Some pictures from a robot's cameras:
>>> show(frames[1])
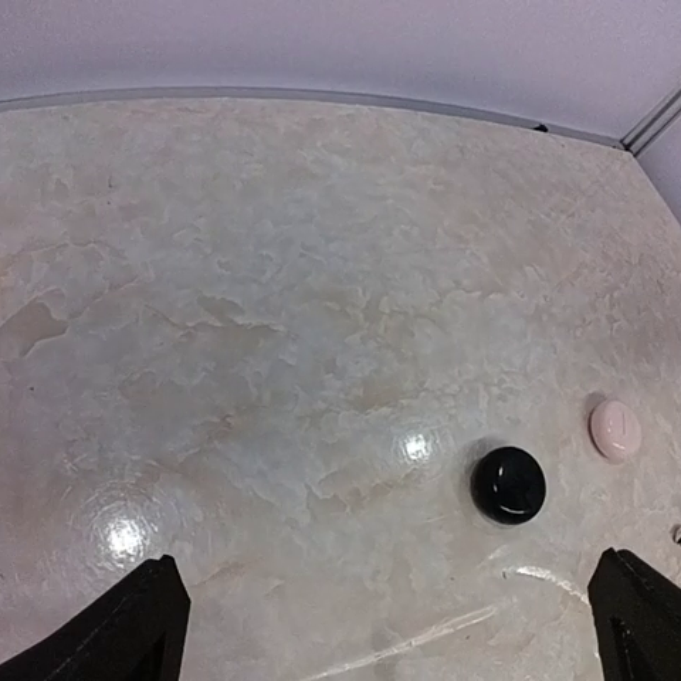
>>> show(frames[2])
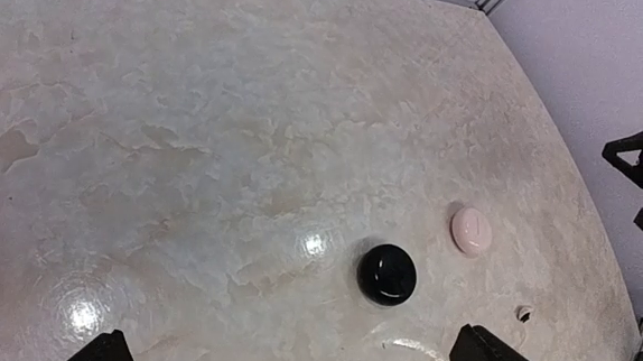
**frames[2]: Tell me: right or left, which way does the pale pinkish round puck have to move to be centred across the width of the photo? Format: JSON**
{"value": "left"}

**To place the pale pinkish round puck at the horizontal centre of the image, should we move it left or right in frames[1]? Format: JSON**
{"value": "left"}

